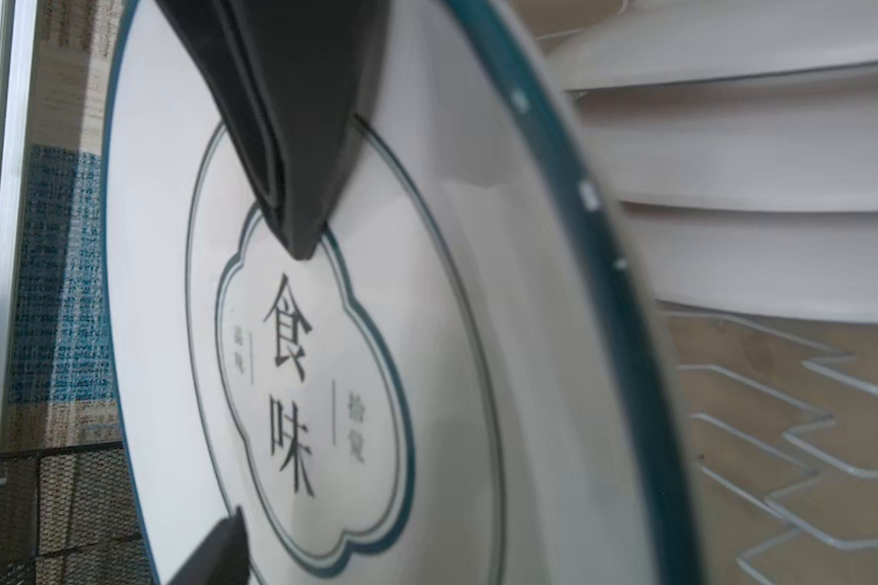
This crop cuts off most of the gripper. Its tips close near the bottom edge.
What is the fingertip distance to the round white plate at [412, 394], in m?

0.032m

